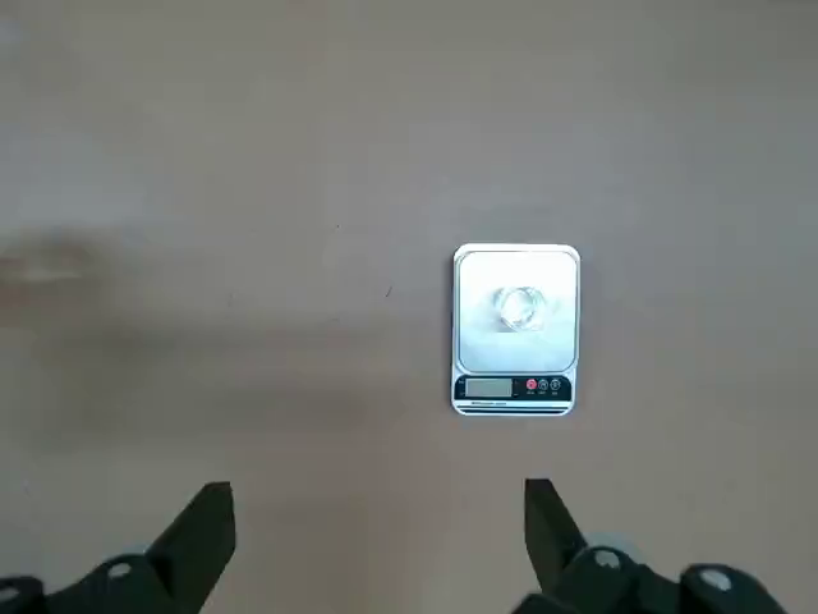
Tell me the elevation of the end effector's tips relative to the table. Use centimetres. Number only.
44.5
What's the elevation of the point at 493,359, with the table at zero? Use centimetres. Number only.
2.9
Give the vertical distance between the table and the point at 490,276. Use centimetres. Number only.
3.2
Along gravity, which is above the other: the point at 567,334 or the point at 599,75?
point at 567,334
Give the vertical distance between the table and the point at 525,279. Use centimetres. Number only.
3.3
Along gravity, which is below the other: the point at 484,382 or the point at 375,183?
point at 375,183
